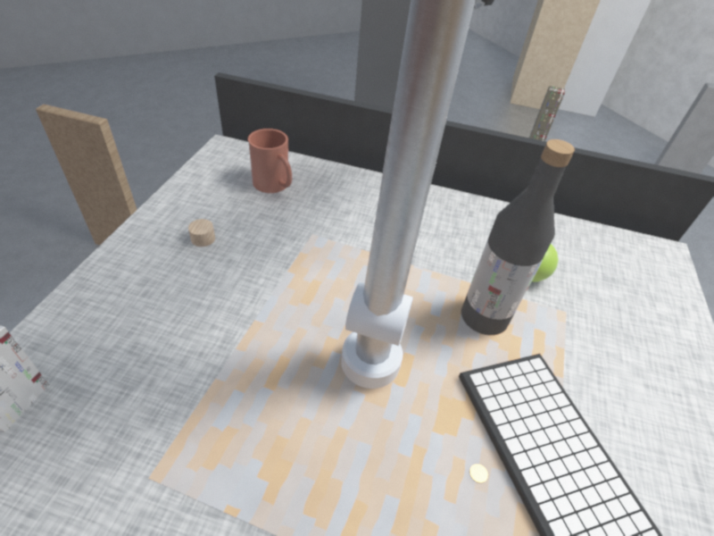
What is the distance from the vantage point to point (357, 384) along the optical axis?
61.4 centimetres

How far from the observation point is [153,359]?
0.62 metres

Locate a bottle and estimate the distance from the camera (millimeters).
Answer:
(516, 247), 571 millimeters

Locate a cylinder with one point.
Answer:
[202,232]

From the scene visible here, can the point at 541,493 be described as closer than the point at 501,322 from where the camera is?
Yes

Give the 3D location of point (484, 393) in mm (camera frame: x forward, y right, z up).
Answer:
(607, 168, -166)

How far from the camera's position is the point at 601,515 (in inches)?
20.13

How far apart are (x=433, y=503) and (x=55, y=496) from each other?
1.360 feet

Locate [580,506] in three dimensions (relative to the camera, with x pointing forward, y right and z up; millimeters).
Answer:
(516, 251, -268)

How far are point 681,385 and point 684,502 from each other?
0.18 metres

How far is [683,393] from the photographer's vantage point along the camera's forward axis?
2.142 feet

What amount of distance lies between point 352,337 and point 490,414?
20.5 centimetres

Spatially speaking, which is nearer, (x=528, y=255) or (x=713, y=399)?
(x=528, y=255)

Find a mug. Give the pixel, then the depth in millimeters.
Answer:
[269, 161], 848 millimeters

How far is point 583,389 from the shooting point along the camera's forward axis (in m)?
0.64

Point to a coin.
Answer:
(478, 473)

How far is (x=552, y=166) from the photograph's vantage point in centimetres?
51.2

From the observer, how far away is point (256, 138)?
2.882ft

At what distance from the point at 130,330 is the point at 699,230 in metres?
2.70

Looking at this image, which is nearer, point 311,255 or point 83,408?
point 83,408

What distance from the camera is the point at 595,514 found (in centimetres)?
51.2
